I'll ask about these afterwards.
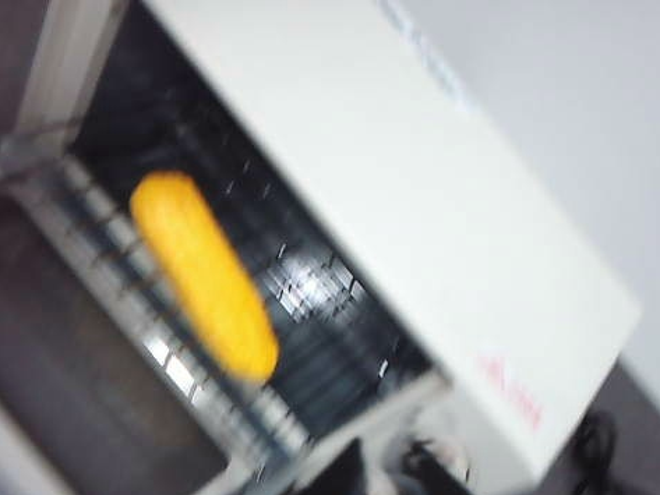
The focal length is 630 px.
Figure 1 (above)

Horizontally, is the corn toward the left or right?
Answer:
left
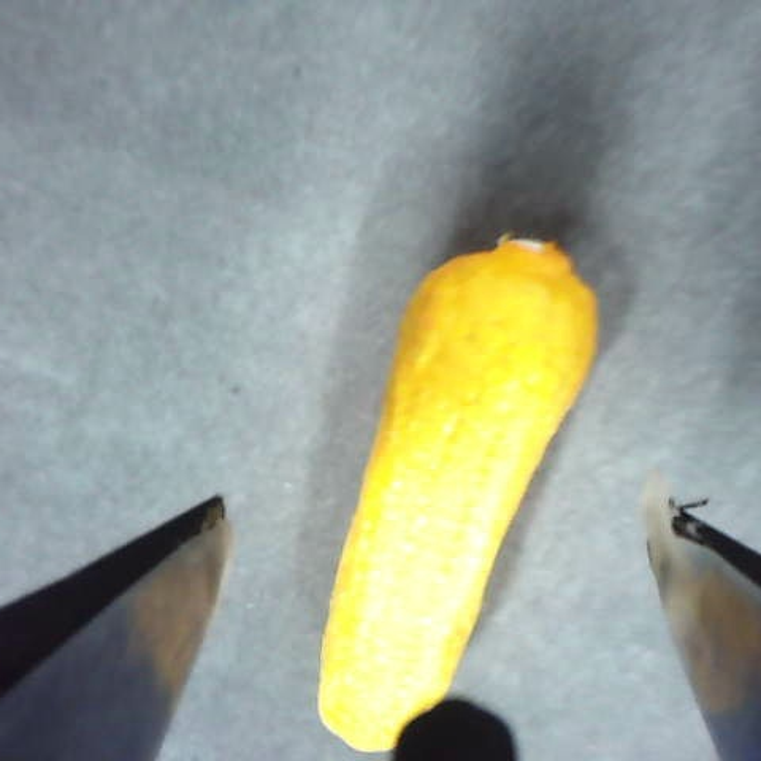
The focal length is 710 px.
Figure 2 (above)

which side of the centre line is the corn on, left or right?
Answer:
right
